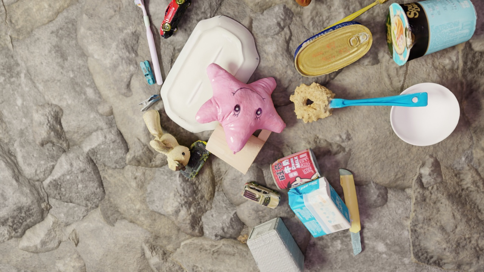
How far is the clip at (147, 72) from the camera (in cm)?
78.4
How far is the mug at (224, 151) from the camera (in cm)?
75.2
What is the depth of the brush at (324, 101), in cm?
66.9
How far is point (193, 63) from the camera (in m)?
0.735
